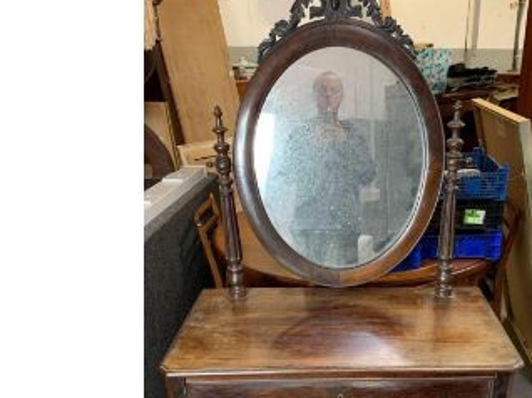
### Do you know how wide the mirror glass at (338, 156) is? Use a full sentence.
For the mirror glass at (338, 156), the width is 47.0 centimetres.

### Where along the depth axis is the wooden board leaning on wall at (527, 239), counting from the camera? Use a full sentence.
The wooden board leaning on wall at (527, 239) appears at a camera distance of 275.4 centimetres.

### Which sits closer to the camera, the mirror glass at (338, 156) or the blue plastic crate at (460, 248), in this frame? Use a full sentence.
In the comparison between the mirror glass at (338, 156) and the blue plastic crate at (460, 248), the closer to the camera is the mirror glass.

